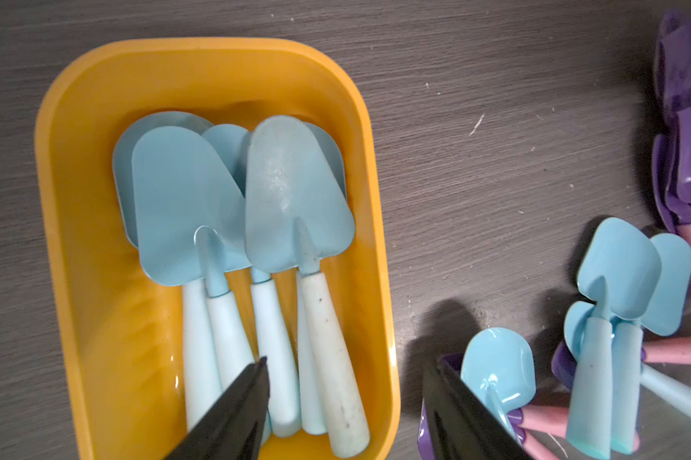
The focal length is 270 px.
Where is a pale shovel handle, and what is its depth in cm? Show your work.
Position in the image: (203, 391)
Edges: (183, 355), (215, 353)
Size in the image = √((215 − 183)² + (355 − 353)²) = 32 px
Physical size ≈ 2.0 cm
Distance from the camera = focal length × physical size ÷ size in the image = 270 × 2.0 ÷ 32 = 16.9 cm
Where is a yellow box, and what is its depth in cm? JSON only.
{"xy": [230, 80], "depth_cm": 15.2}
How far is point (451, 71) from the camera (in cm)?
23.1
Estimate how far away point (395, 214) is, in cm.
22.2
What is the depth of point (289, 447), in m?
0.176
